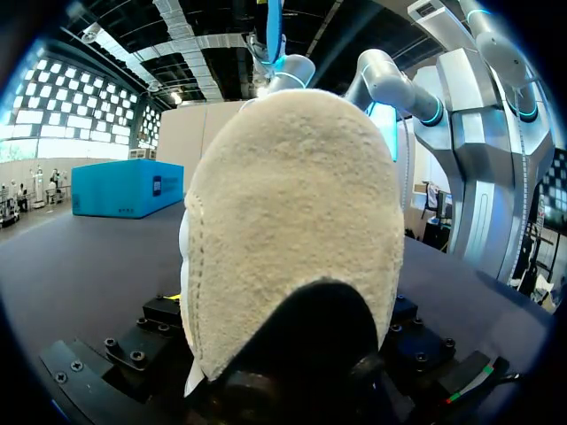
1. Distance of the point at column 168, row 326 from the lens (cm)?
6.6 centimeters
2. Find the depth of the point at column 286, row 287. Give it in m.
0.051 meters
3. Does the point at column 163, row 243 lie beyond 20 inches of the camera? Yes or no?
no
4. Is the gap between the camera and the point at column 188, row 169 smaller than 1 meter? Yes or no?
no
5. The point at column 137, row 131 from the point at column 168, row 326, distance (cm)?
647.9 centimeters
